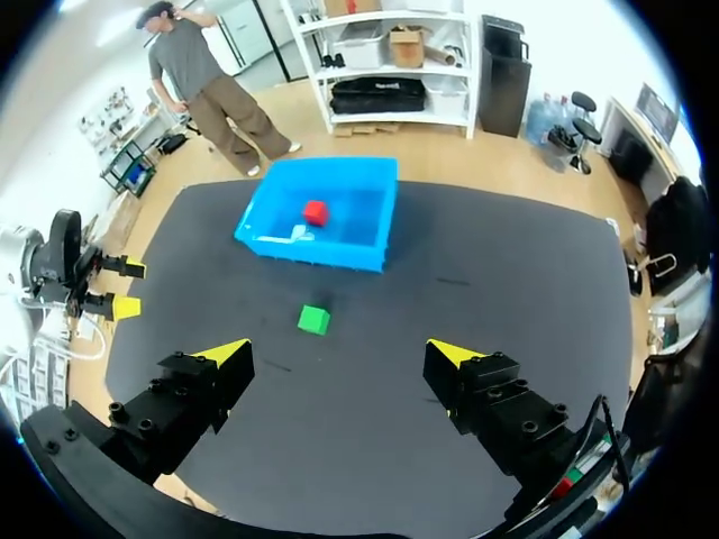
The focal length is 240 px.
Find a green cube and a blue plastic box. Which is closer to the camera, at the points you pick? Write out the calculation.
Green cube: at (312, 319), depth ≈ 29.6 cm
Blue plastic box: at (355, 185), depth ≈ 39.8 cm
Depths: 29.6 < 39.8
Closer: green cube
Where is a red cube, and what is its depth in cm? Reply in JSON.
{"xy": [316, 213], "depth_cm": 36.9}
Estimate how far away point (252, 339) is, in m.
0.331
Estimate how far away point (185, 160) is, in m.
2.304
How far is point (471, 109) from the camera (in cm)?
122.0
